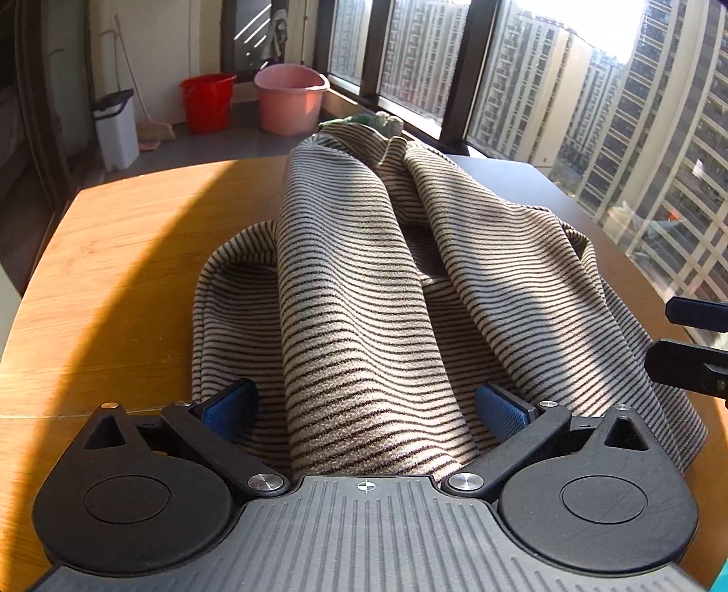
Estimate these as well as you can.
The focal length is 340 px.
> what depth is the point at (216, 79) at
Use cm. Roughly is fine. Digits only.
161
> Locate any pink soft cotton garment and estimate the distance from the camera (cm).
No pink soft cotton garment in this image.
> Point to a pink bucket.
(291, 98)
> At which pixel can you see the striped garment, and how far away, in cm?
(364, 296), 13 centimetres
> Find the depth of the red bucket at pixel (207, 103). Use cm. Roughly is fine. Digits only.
154
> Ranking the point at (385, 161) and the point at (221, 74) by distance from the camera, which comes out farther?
point at (221, 74)
